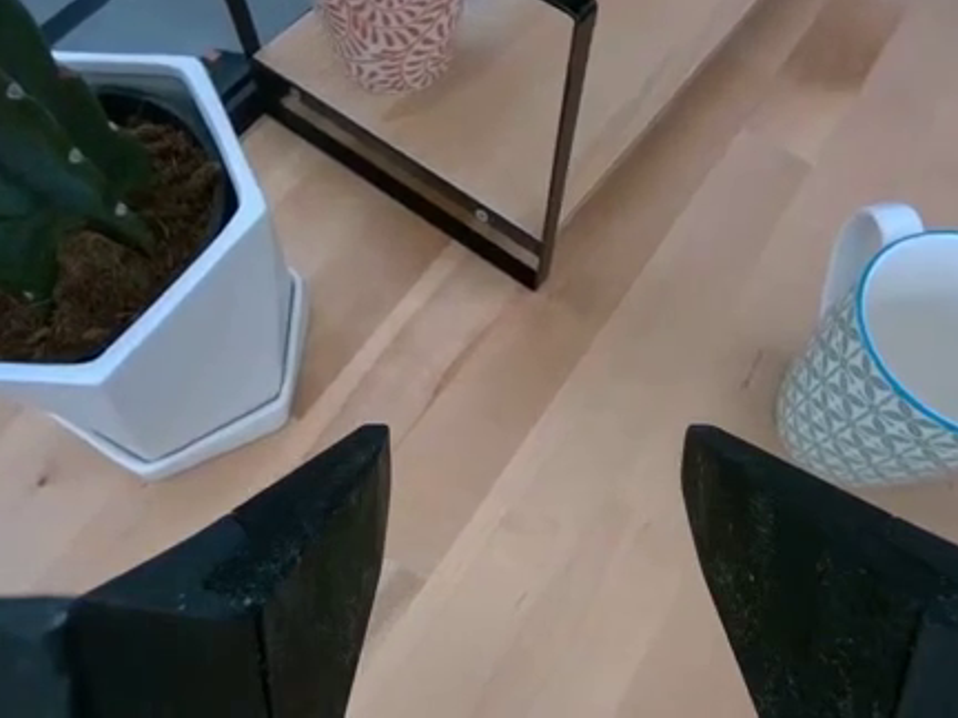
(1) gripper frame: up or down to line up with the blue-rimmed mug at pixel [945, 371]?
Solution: Go down.
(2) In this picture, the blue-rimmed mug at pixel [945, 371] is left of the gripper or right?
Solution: Hmm, right.
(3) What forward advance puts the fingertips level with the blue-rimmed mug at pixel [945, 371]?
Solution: About 0.180 metres.
